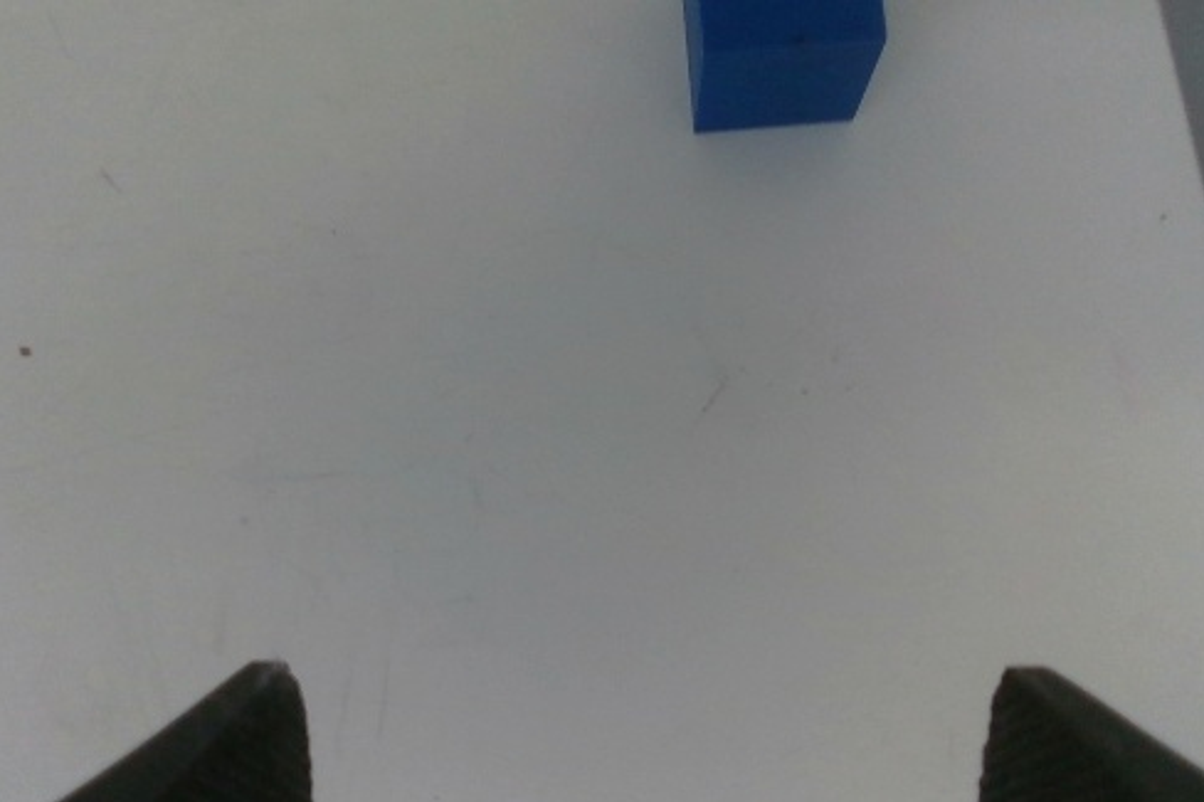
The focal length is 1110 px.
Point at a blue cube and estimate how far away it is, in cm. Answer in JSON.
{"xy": [780, 53], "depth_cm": 31.1}
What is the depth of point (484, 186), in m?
0.359
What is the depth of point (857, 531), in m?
0.336
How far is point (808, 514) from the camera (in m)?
0.337
